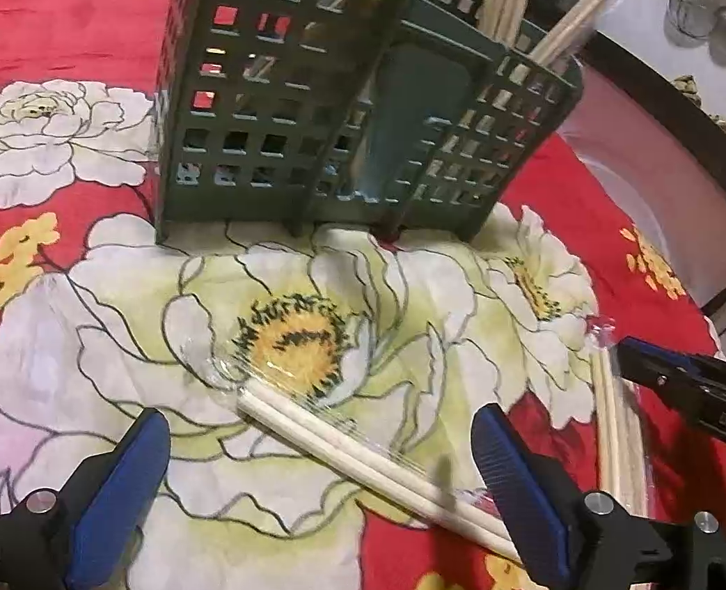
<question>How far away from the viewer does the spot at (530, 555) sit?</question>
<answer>73 millimeters</answer>
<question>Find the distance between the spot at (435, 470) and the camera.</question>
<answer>129 millimeters</answer>
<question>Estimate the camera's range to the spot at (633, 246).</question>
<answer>339 millimeters</answer>
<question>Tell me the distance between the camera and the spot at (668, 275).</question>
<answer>360 millimeters</answer>
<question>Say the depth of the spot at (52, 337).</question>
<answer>100 millimeters</answer>
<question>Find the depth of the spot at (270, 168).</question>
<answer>151 millimeters</answer>
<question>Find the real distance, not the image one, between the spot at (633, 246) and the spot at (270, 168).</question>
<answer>341 millimeters</answer>
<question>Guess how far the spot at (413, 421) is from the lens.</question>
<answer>136 millimeters</answer>
